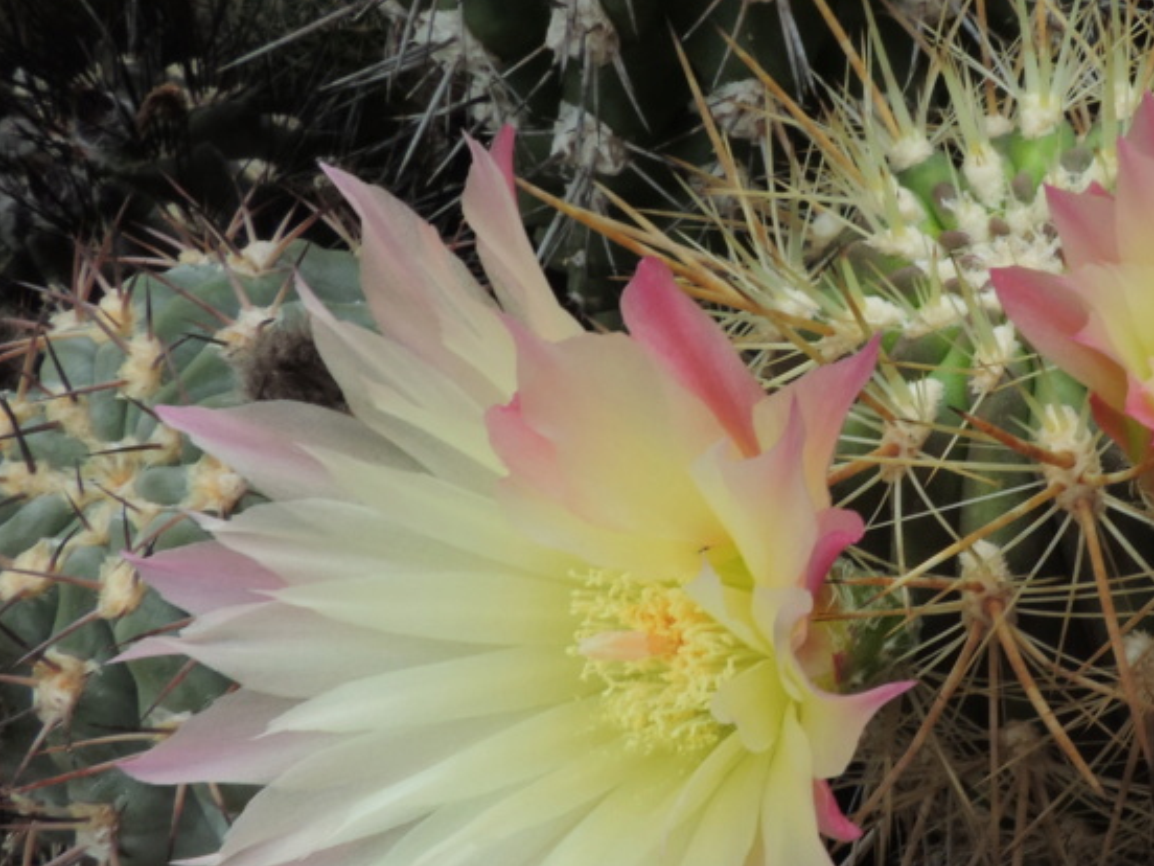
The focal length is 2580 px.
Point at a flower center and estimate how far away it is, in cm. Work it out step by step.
Position in the image: (655, 662)
Endpoints: (590, 572), (711, 745)
Apparent span = √((711 − 590)² + (745 − 572)²) = 211 px
Physical span ≈ 1.5 cm
Distance = focal length × physical span / apparent span = 2580 × 1.5 / 211 = 18.3 cm
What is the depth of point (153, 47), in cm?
29.1
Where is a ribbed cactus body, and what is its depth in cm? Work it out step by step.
Position in the image: (93, 523)
Endpoints: (49, 806), (157, 272)
Apparent span = √((157 − 49)² + (806 − 272)²) = 545 px
Physical span ≈ 4.9 cm
Distance = focal length × physical span / apparent span = 2580 × 4.9 / 545 = 23.2 cm
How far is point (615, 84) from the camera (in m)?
0.24
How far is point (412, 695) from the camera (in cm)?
18.4
